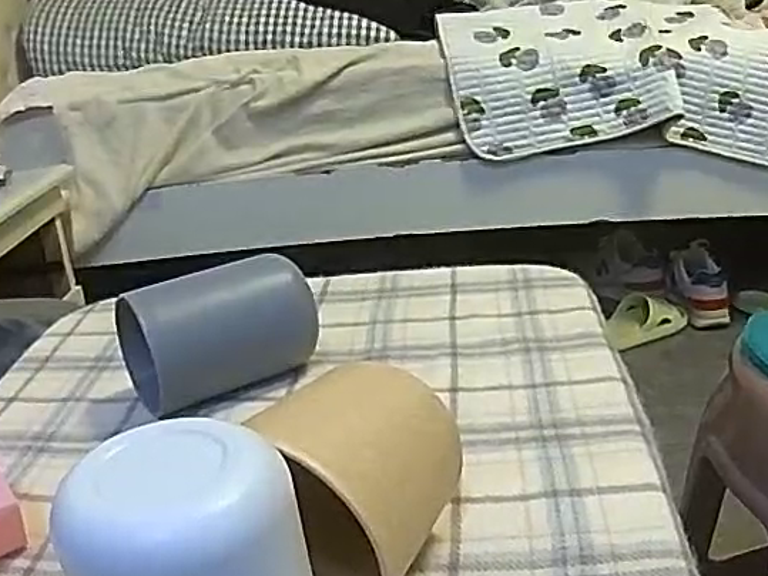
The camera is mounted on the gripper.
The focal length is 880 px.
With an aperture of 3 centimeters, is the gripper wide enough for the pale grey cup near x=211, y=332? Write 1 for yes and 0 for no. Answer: 0
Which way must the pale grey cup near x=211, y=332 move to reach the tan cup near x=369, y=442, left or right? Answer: right
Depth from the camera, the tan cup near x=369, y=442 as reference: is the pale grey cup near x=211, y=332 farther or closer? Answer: farther
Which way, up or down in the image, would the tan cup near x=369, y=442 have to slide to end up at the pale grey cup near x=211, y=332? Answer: up
